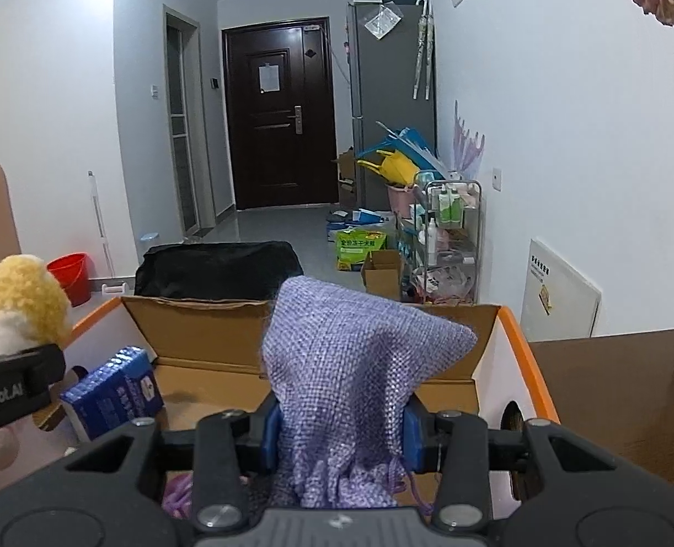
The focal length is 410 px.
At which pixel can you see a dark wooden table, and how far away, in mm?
[634, 397], 262 mm

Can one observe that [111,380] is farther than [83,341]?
No

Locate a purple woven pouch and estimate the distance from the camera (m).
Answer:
[347,375], 0.112 m

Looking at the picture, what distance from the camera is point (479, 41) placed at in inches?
59.57

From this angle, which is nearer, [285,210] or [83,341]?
[83,341]

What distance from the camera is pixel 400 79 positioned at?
8.152 ft

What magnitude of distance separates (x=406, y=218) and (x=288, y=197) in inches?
100.41

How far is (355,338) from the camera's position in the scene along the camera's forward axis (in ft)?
0.395

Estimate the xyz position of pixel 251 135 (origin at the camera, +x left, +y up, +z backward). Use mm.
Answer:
(940, 1533, -4312)

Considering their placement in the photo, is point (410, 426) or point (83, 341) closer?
point (410, 426)

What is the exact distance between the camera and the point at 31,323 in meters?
0.149

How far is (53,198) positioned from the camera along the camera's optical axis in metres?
2.309

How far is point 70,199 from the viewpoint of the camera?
231.9 centimetres

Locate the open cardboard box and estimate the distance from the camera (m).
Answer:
(485, 369), 0.282 m

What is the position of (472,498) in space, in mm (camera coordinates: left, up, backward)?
(-23, -38, -59)

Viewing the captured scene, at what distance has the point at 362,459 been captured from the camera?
0.342 ft

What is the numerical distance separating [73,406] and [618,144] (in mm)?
969

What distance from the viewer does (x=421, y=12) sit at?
7.534 feet

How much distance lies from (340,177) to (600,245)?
11.805 ft

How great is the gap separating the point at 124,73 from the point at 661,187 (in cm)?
277.8
